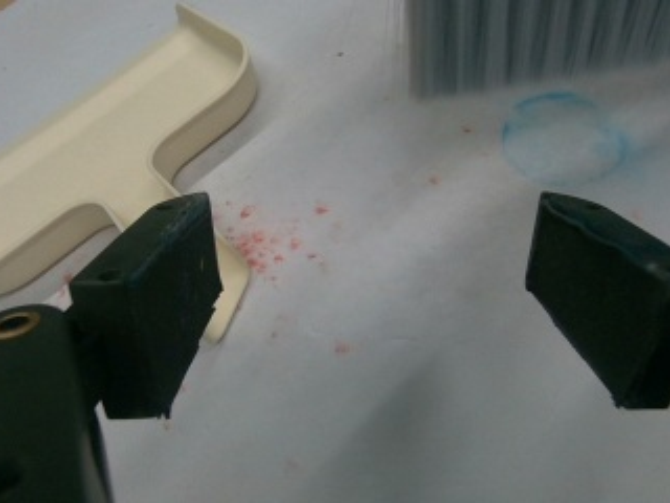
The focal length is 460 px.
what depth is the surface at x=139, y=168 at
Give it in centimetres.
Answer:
21.6 centimetres
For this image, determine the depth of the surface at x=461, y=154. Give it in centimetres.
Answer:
18.0 centimetres
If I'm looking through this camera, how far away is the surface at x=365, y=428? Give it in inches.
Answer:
5.4 inches
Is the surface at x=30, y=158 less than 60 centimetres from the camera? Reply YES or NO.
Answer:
YES
